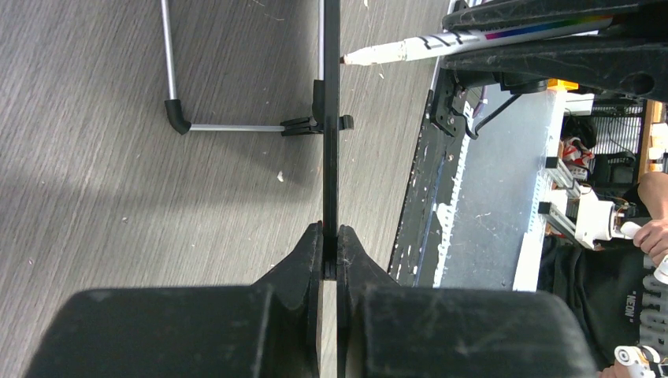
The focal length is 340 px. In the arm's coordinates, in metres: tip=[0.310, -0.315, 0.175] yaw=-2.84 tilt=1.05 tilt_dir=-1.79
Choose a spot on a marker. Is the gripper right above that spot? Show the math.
Marker: pixel (450, 42)
Spot straight below the gripper: (199, 211)
Gap right in the picture ≈ 0.047 m
Gap up in the picture ≈ 0.085 m
Picture right, in the arm's axes = (cos(yaw), sin(yaw)) = (cos(-2.84), sin(-2.84)) = (-0.955, -0.297)
Picture up, in the arm's axes = (-sin(yaw), cos(yaw)) = (0.297, -0.955)
Move = gap right · picture right + gap up · picture up = 0.047 · (-0.955, -0.297) + 0.085 · (0.297, -0.955) = (-0.020, -0.095) m
Goal = tip + move = (0.310, -0.315) + (-0.020, -0.095) = (0.290, -0.410) m
Length of the move = √((-0.020)² + (-0.095)²) = 0.097 m
Lined up (within 0.02 m)? 0.097 ≥ 0.02, so no
